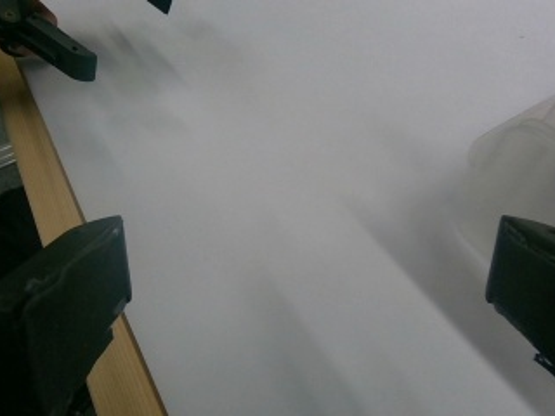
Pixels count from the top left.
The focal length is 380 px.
How far away from the viewer does point (x=120, y=344) sit? [inches] Number only.
Answer: 7.5
Along the viewing direction, how far away is point (x=448, y=267)? [inches] Number only.
Answer: 8.1
What distance separates point (x=470, y=335) from the camera? [inches] Number only.
Answer: 7.3
